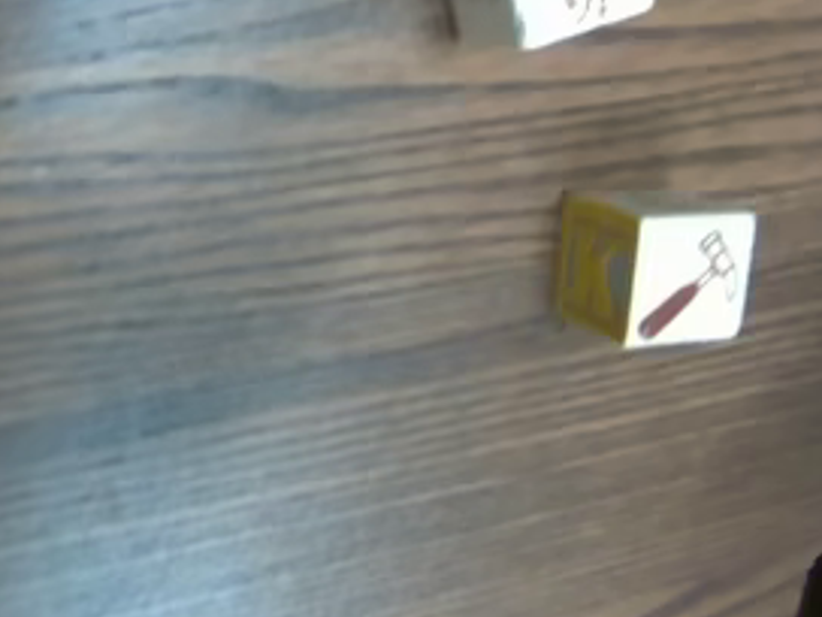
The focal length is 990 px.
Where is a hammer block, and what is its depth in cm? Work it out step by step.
Location: (657, 249)
Edges: (557, 267), (747, 273)
Apparent size = √((747 − 557)² + (273 − 267)²) = 190 px
Real size ≈ 4.1 cm
Distance from the camera = focal length × real size / apparent size = 990 × 4.1 / 190 = 21.4 cm
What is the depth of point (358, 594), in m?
0.245
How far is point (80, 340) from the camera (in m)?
0.208
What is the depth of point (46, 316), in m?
0.204
